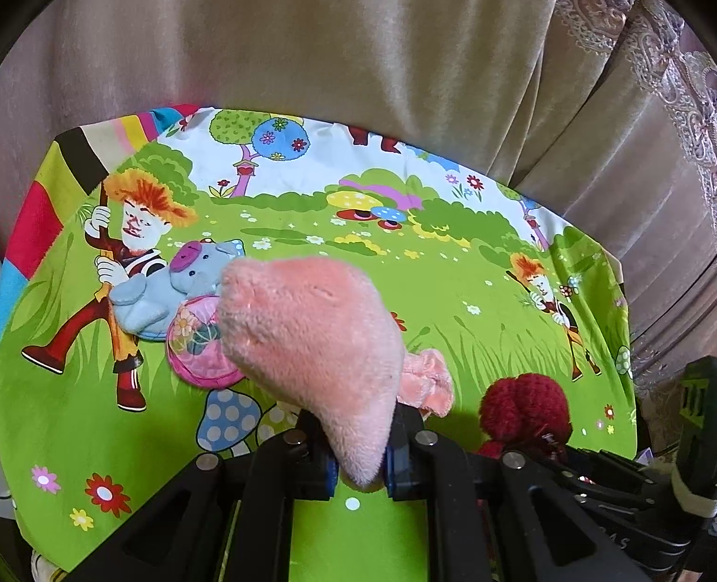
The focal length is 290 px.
depth at the pink plush cloth at [311, 338]: 71 millimeters
measured distance the pink plush cloth at [311, 338] to the pink round cushion at [194, 352]: 150 millimeters
the grey plush animal at [175, 291] depth (from camera): 213 millimeters
estimated depth of the pink round cushion at [194, 352]: 176 millimeters
Distance (the surface at [324, 110], the grey plush animal at [175, 291]): 390 millimeters
